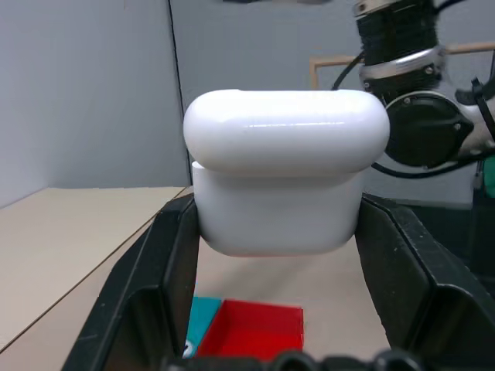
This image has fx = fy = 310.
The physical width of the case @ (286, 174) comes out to 1.8 in.
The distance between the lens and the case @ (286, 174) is 2.9 in.
